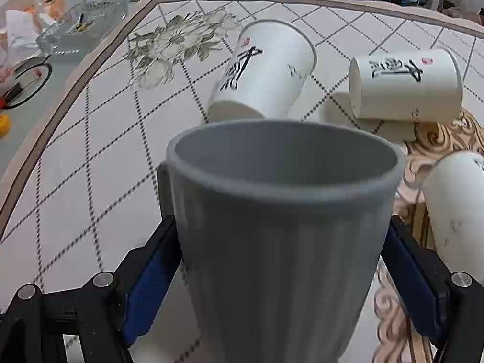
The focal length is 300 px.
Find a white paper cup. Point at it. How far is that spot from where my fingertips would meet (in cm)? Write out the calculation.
Where the fingertips would meet: pixel (283, 222), depth ≈ 12.9 cm
White paper cup: pixel (274, 58), depth ≈ 21.7 cm
Ahead = object depth − fingertip depth = 21.7 − 12.9 = 8.8 cm
Right of the fingertips ≈ -0.7 cm
Down from the fingertips ≈ -9.9 cm
Distance = √(ahead² + right² + down²) = √(8.8² + (-0.7)² + (-9.9)²) = 13.3 cm
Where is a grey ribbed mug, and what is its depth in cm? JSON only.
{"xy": [284, 209], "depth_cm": 7.2}
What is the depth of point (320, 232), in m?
0.074
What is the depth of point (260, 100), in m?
0.201
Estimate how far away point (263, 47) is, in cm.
22.0
